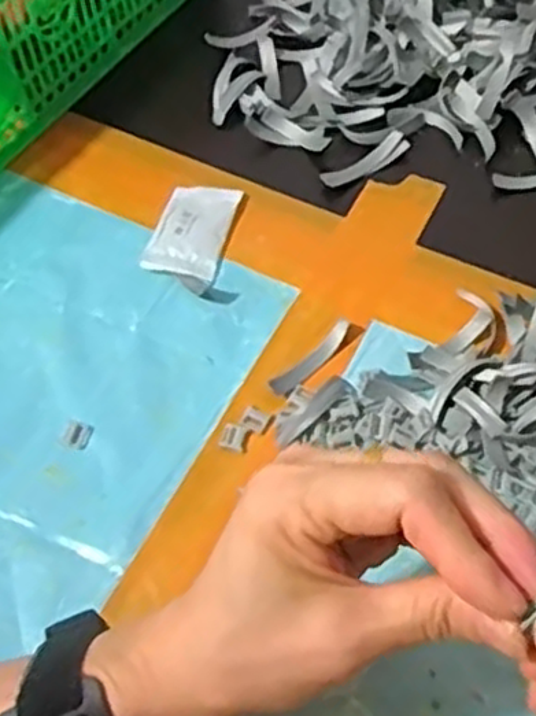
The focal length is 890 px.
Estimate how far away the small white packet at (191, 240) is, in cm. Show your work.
Edges: (237, 189), (197, 295)
Actual span ≈ 6.2 cm
Apparent span = sqrt((237 - 197)^2 + (295 - 189)^2) = 113 px
Distance = focal length * actual span / apparent span = 890 * 6.2 / 113 = 48.8 cm
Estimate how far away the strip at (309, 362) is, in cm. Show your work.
Edges: (273, 393), (350, 325)
Actual span ≈ 5.0 cm
Apparent span = sqrt((350 - 273)^2 + (393 - 325)^2) = 103 px
Distance = focal length * actual span / apparent span = 890 * 5.0 / 103 = 43.2 cm
